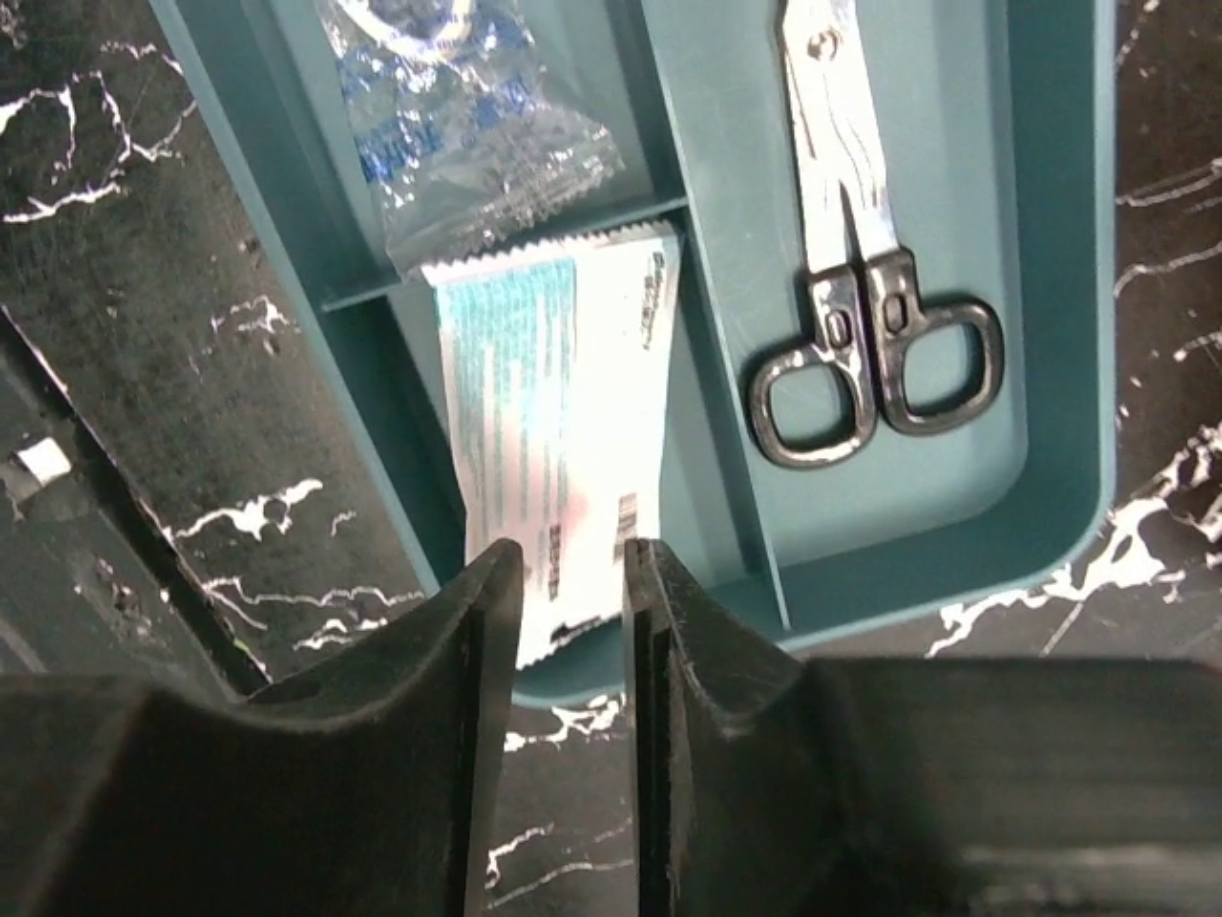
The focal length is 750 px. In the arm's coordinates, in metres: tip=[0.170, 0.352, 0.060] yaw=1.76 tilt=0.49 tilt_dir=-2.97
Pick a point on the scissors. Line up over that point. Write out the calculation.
Scissors: at (863, 335)
Where the gripper would land: (573, 500)
Error right in the picture ≈ 0.067 m
Error up in the picture ≈ 0.035 m
Picture right, in the arm's axes = (cos(yaw), sin(yaw)) = (cos(1.76), sin(1.76)) = (-0.188, 0.982)
Picture up, in the arm's axes = (-sin(yaw), cos(yaw)) = (-0.982, -0.188)
Move = error right * picture right + error up * picture up = 0.067 * (-0.188, 0.982) + 0.035 * (-0.982, -0.188) = (-0.047, 0.059) m
Goal = tip + move = (0.170, 0.352) + (-0.047, 0.059) = (0.123, 0.411) m
Length of the move = sqrt((-0.047)^2 + 0.059^2) = 0.075 m
Lined up before the move (within 0.02 m)? 0.075 >= 0.02, so no
